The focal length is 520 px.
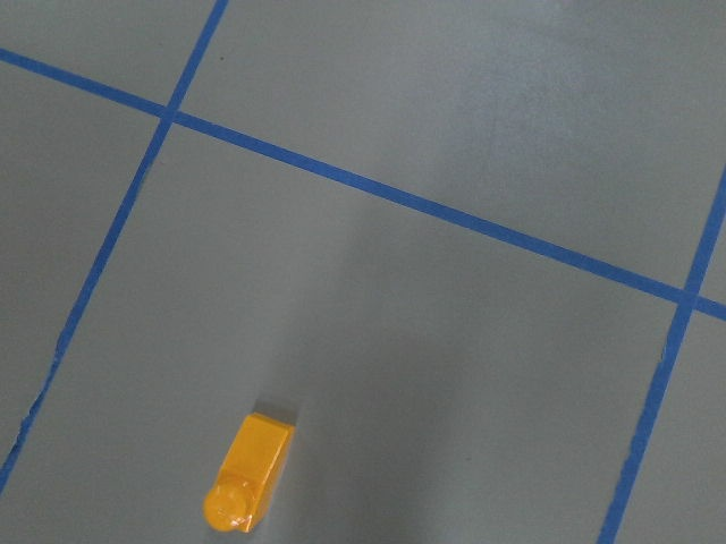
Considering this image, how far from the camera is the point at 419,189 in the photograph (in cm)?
38.6

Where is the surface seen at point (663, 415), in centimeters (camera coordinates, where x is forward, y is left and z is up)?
(34.8, -19.9, -9.7)

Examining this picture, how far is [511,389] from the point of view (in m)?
0.36

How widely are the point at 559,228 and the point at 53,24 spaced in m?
0.44

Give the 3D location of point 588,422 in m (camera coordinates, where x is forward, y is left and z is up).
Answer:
(0.352, -0.150, -0.102)

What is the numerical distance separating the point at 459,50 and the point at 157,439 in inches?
14.38

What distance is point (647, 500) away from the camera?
342mm

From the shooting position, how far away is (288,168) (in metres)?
0.40

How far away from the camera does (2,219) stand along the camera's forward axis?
1.361ft

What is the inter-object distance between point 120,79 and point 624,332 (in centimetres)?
42.8

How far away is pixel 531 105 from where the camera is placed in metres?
0.39

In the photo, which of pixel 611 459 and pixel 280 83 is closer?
pixel 611 459

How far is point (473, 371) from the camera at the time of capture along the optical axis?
364 mm

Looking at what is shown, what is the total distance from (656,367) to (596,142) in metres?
0.16

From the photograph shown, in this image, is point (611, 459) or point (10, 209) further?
point (10, 209)

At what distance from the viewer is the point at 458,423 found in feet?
1.18

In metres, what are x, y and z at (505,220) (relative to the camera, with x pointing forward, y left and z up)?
(0.377, -0.101, 0.036)

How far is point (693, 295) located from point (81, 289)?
443mm

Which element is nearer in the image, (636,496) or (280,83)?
(636,496)

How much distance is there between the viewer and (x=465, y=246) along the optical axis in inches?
14.83

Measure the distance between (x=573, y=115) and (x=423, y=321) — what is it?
186mm
